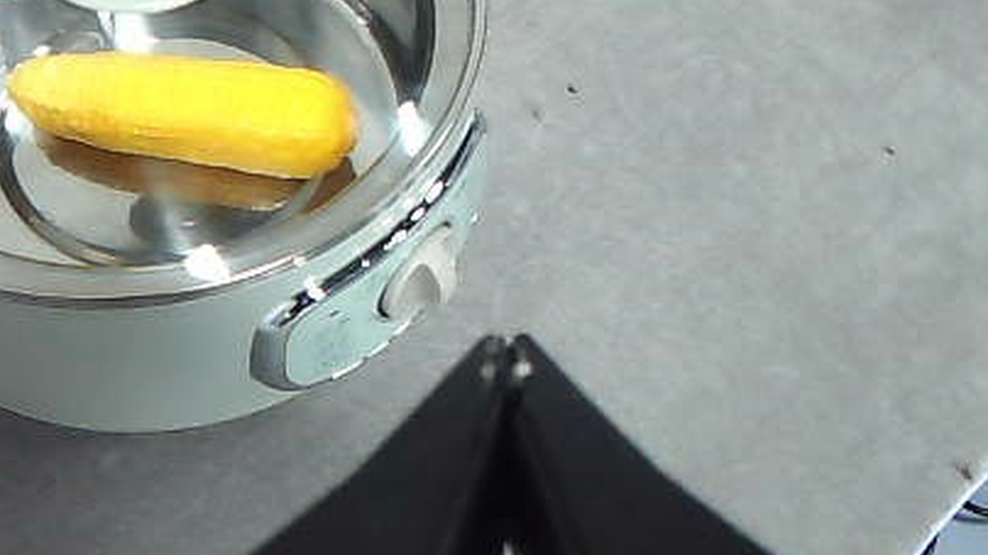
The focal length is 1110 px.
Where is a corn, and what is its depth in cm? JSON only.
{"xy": [250, 116], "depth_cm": 42.7}
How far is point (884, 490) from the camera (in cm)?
47.0
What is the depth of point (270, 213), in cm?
43.7
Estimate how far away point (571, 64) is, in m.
0.564
